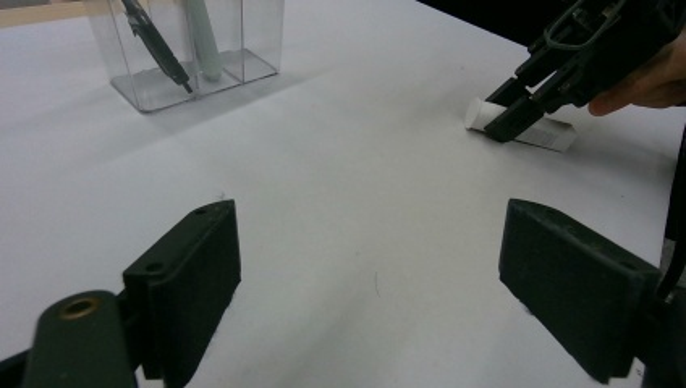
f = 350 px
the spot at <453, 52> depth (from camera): 430 millimeters.
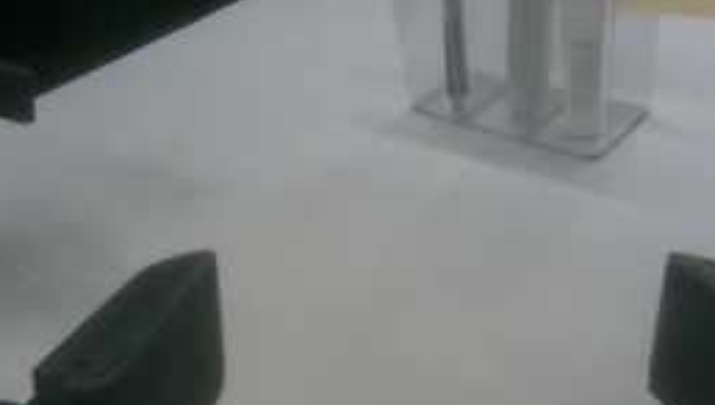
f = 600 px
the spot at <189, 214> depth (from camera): 330 millimeters.
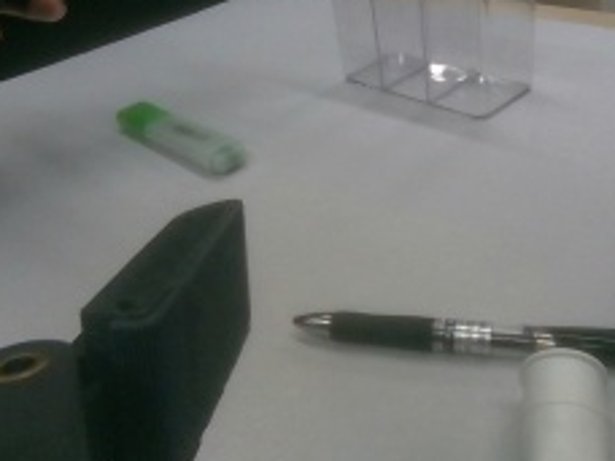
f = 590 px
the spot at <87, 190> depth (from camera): 357 millimeters.
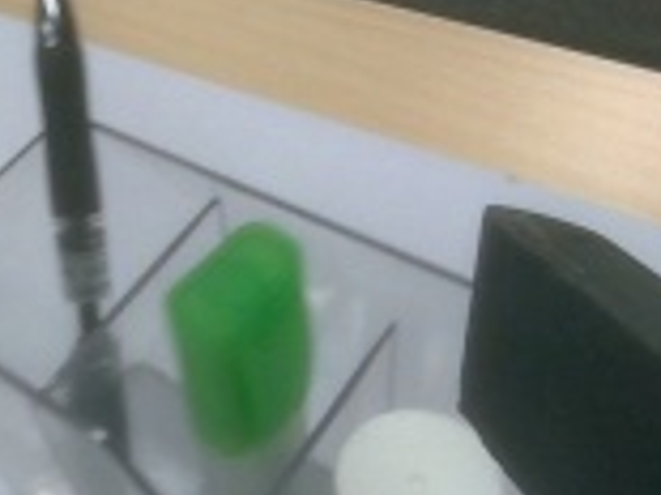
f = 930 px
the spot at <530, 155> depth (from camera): 372 millimeters.
